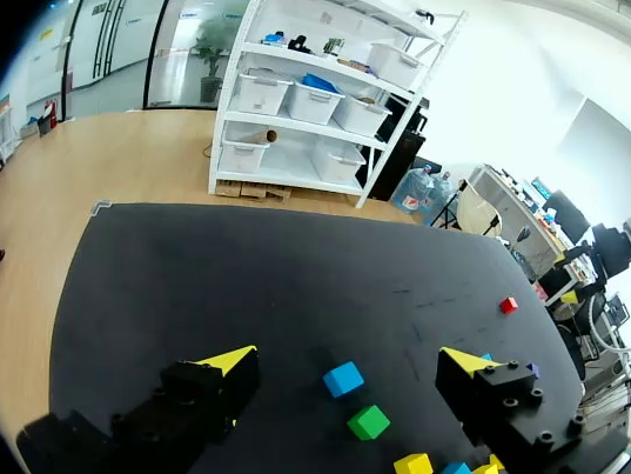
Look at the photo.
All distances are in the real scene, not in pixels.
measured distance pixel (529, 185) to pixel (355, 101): 2.08 m
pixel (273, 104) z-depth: 1.24 m
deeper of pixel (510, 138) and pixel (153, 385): Pixel (510, 138)
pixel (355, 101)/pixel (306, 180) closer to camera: Pixel (355, 101)
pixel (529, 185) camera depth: 1.85 m
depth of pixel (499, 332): 0.40 m
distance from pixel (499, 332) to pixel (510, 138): 2.84 m
